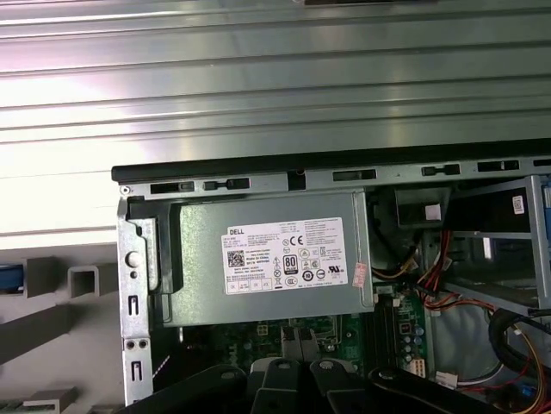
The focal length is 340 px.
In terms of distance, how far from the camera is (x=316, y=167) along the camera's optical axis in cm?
20.8

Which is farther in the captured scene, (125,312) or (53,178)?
(53,178)

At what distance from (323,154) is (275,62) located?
0.735 ft

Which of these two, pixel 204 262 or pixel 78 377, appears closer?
pixel 204 262

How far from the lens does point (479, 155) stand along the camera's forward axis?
0.693ft

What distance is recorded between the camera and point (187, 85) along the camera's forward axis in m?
0.382

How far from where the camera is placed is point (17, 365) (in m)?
0.355

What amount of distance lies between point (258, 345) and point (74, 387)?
201 mm

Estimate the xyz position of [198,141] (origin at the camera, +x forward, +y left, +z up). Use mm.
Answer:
(379, 86, 78)

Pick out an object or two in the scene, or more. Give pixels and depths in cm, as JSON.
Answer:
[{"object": "grey fixture", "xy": [81, 285], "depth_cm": 33.6}]

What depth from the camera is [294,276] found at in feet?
0.706

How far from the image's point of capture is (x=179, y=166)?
20.6 centimetres

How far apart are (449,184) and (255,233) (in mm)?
129

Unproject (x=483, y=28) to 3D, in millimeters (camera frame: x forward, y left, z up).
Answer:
(392, -242, 212)

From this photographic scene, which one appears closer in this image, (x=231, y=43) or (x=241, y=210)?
(x=241, y=210)

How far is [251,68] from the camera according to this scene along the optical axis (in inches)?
15.14

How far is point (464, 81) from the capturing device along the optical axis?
0.388 meters

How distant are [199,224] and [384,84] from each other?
0.287 m
